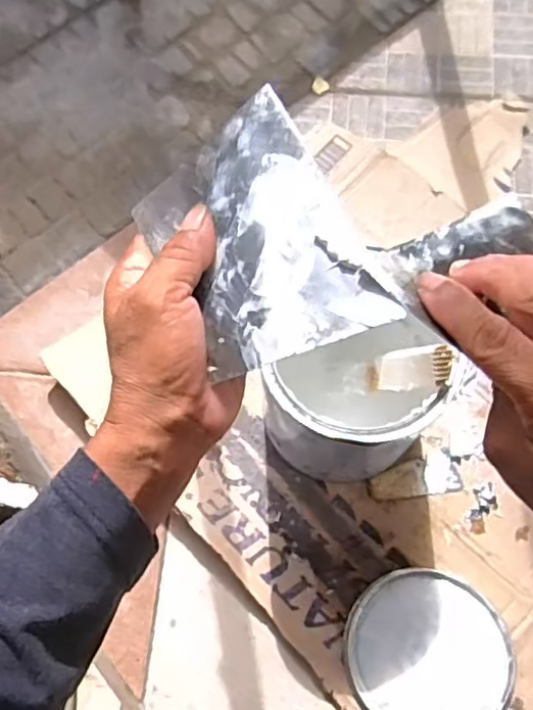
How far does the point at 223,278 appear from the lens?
1.115 feet

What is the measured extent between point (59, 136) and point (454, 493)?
0.656 metres

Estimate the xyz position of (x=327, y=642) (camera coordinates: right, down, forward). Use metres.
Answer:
(0.059, 0.279, 0.636)

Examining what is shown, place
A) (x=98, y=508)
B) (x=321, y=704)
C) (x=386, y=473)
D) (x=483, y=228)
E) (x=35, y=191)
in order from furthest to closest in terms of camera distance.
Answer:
(x=35, y=191)
(x=386, y=473)
(x=321, y=704)
(x=483, y=228)
(x=98, y=508)

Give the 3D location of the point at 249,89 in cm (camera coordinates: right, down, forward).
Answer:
(-2.3, -35.0, 88.6)

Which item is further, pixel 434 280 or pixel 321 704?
pixel 321 704

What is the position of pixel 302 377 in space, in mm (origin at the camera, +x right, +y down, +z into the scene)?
(39, 25, 711)

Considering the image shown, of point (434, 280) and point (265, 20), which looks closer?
point (434, 280)

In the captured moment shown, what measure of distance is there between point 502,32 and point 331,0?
234mm

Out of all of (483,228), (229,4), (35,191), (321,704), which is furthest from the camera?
(229,4)

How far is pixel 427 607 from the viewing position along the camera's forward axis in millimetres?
636

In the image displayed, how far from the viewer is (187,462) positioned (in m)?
0.328

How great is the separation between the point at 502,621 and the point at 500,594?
0.086 feet

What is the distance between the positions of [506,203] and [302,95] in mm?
543

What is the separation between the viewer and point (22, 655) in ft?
0.936

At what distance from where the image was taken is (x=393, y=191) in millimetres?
804

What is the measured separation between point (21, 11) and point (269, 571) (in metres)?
0.838

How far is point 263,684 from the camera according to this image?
636 millimetres

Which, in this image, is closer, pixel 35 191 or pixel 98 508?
pixel 98 508

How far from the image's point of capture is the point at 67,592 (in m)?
0.294

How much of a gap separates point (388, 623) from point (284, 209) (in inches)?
18.12

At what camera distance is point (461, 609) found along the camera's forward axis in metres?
0.638

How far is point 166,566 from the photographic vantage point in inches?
26.46
